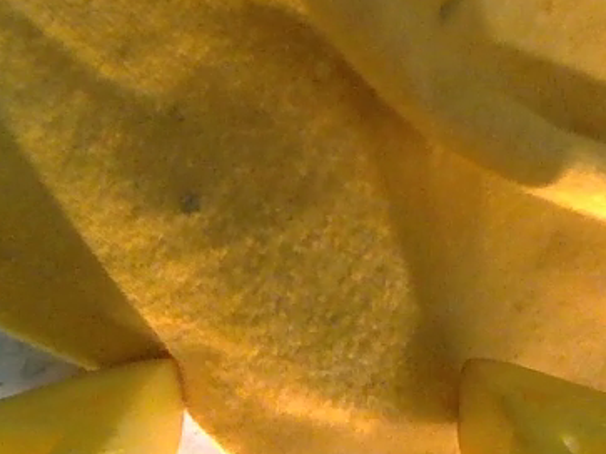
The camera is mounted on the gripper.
pre-approach TCP alignment for the cloth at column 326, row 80:
right: 0.1 cm, up: 4.3 cm
the cloth approach-axis distance ahead of gripper:
1.2 cm
